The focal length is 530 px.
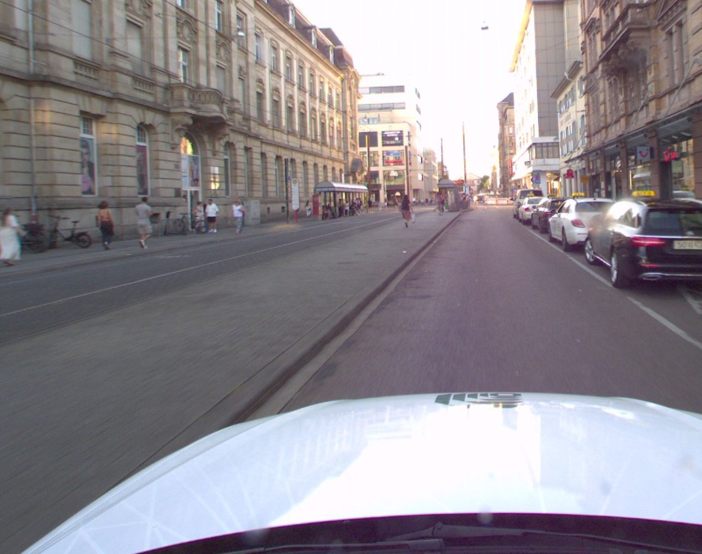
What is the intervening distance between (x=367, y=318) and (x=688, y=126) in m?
14.4

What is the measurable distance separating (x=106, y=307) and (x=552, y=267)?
26.1 ft

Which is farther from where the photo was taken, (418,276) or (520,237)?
(520,237)

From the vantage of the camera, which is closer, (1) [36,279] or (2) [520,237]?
(1) [36,279]

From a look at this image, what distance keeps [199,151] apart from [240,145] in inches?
180

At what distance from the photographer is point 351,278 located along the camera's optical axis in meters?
9.63

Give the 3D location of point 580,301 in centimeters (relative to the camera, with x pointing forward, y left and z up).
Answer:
(721, -331, -39)

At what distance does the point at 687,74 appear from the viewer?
1394 cm

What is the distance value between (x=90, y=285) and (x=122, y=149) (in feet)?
52.9

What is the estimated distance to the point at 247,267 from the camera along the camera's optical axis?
13233 mm

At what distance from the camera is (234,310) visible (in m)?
7.39

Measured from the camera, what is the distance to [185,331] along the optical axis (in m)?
6.43

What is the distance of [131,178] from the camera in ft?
87.6

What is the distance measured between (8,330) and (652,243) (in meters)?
8.57

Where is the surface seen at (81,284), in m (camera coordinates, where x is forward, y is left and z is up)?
(12.18, 5.13, -0.02)

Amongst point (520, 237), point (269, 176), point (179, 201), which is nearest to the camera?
point (520, 237)

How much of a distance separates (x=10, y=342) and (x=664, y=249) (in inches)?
329

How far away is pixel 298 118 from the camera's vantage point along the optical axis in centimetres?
5070

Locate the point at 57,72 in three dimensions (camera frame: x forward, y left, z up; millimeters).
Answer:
(22734, 11074, 8026)

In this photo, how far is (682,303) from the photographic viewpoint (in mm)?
6645

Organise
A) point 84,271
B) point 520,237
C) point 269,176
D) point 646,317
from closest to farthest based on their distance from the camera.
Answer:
point 646,317 < point 84,271 < point 520,237 < point 269,176

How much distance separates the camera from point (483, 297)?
26.2 feet

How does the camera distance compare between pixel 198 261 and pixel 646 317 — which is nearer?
pixel 646 317
